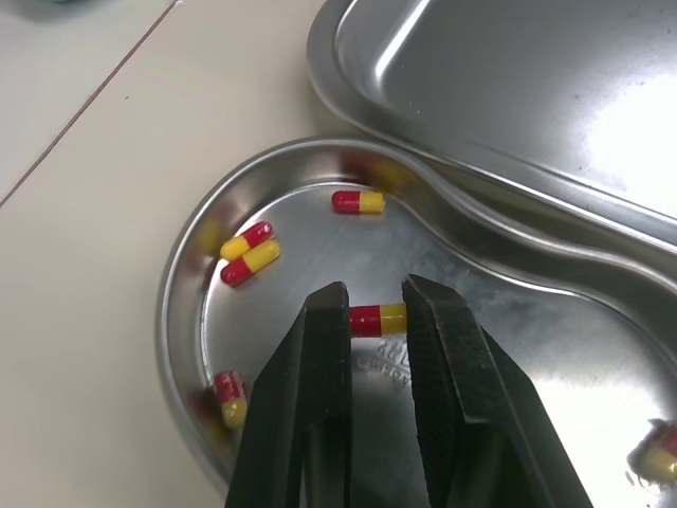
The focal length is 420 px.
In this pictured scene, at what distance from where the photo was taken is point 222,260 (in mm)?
147

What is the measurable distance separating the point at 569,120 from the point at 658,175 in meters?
0.036

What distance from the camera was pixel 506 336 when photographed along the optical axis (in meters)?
0.130

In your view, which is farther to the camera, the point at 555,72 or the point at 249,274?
the point at 555,72

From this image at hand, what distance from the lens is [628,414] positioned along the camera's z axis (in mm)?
116

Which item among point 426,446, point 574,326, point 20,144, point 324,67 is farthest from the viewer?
point 20,144

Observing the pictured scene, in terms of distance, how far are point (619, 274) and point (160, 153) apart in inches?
6.66

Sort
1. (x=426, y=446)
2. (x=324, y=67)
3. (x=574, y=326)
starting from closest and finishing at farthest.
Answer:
(x=426, y=446), (x=574, y=326), (x=324, y=67)

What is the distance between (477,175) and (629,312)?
2.41 inches

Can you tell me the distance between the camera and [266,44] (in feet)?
0.607

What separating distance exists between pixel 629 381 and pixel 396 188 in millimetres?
92

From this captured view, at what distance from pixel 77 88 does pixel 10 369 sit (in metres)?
0.128

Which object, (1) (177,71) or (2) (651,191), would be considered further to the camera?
(1) (177,71)

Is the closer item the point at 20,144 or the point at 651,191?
the point at 651,191

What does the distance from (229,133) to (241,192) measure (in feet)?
0.120

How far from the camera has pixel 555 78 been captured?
0.165m

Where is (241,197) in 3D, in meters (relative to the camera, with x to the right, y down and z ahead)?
(-0.035, -0.021, 0.146)

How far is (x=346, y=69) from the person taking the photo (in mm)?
157

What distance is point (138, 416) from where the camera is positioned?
0.129 meters

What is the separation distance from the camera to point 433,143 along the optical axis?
0.136 meters

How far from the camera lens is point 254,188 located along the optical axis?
0.148 metres

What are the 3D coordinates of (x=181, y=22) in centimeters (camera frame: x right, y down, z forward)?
(-7.8, -11.4, 19.9)

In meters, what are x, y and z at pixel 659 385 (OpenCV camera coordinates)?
(0.091, 0.037, 0.118)
